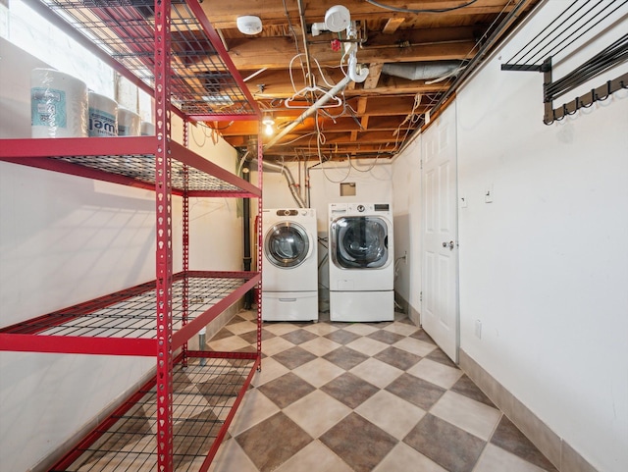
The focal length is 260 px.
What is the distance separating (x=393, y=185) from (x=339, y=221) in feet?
4.42

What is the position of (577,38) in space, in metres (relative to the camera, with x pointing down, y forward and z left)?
(-0.72, 0.93, -0.96)

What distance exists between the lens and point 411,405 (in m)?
1.51

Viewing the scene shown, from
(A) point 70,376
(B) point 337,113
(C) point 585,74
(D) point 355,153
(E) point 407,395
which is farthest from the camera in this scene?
(D) point 355,153

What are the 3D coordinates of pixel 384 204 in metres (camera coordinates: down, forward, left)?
(-0.35, 2.88, -0.79)

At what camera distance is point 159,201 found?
67cm

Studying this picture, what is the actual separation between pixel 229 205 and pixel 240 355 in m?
1.83

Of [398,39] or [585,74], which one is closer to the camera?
[585,74]

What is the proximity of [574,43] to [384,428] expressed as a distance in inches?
76.3

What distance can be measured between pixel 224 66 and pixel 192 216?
53.5 inches

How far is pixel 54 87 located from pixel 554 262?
1.92 m

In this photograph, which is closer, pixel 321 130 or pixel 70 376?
pixel 70 376

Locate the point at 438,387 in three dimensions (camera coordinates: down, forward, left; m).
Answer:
(0.99, 1.68, -0.82)

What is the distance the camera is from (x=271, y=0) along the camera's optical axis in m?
1.33

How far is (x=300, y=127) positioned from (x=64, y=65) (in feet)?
5.97

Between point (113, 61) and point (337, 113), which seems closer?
point (113, 61)

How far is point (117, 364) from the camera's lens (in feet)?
4.60

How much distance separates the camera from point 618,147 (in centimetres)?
88

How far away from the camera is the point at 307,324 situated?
286 centimetres

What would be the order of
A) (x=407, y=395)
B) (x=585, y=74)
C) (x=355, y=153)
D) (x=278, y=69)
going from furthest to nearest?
(x=355, y=153) → (x=278, y=69) → (x=407, y=395) → (x=585, y=74)

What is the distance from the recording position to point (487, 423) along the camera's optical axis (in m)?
1.37

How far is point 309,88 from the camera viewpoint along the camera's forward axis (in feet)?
6.13

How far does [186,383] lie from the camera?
167cm
